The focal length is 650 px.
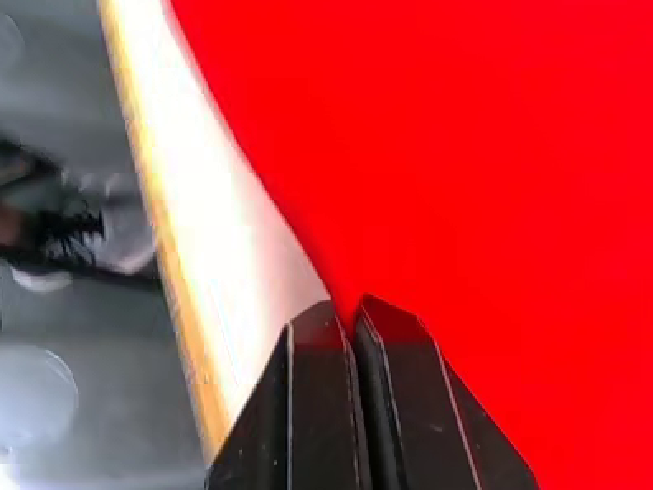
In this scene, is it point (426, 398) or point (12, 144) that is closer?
point (426, 398)

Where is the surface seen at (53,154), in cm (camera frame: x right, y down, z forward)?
(-18.7, -6.2, 43.6)

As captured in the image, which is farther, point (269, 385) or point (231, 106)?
point (231, 106)

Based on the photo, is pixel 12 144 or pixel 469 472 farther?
pixel 12 144

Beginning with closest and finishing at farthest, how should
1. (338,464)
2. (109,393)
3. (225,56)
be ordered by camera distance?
1. (338,464)
2. (225,56)
3. (109,393)

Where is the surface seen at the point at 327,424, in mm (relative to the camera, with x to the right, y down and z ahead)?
(0, 18, 65)

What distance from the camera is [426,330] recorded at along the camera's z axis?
78 millimetres

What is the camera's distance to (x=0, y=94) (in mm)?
380

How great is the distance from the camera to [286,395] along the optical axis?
0.07m

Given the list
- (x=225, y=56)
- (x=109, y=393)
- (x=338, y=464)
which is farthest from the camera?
(x=109, y=393)

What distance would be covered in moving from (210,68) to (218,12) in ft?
0.05

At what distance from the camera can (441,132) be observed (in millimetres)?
156

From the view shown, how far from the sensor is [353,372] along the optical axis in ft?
0.24

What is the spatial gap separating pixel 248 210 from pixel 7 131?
0.29 m

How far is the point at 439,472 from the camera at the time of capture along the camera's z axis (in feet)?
0.20

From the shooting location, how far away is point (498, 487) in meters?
0.06

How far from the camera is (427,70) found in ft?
0.54

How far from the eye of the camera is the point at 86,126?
0.43 meters

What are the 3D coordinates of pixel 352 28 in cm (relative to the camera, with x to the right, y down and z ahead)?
(0.7, -5.7, 17.2)

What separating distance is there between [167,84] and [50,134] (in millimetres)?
265

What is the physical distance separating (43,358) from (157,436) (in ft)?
0.23

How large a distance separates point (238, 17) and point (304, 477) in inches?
5.74
